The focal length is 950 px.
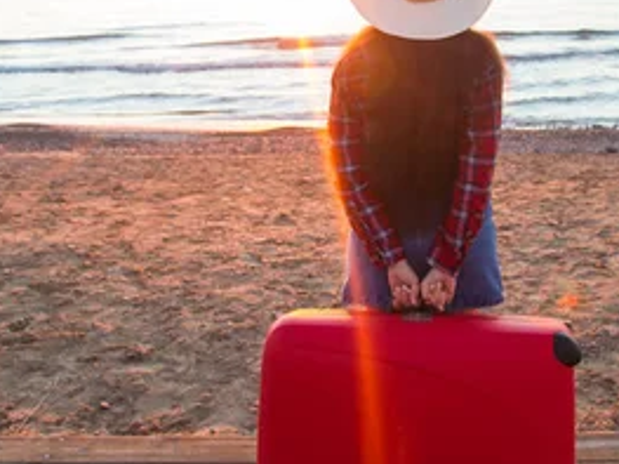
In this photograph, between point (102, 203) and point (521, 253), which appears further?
point (102, 203)

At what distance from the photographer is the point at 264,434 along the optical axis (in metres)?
2.50

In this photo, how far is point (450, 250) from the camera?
2514mm

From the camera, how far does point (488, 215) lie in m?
2.62

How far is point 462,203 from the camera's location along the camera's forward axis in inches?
97.5

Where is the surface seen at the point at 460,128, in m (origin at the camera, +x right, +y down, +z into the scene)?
(0.40, -0.28, 2.49)

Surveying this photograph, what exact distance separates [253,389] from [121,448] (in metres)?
1.39

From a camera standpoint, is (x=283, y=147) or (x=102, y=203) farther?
(x=283, y=147)

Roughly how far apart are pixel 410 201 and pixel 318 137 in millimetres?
13439

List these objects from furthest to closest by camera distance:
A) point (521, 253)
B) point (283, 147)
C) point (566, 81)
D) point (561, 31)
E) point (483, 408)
point (561, 31), point (566, 81), point (283, 147), point (521, 253), point (483, 408)

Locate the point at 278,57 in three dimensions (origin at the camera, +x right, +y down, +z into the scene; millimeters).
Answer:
(-1046, -6010, 32534)

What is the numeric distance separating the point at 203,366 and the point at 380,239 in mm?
2734

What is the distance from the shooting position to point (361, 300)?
2.74 meters

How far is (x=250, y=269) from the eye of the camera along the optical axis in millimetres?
6922

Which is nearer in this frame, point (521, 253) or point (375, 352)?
point (375, 352)

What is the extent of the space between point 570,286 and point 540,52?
28393mm

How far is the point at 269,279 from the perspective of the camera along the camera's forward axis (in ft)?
22.0

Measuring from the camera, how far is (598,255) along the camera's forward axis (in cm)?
704

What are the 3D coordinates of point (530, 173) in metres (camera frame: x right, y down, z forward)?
(2.67, -0.70, 11.18)

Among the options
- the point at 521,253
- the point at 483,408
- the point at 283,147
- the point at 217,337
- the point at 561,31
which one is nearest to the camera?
the point at 483,408

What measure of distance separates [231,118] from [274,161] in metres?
8.11

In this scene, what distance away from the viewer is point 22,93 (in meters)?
25.0

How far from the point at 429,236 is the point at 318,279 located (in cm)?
409
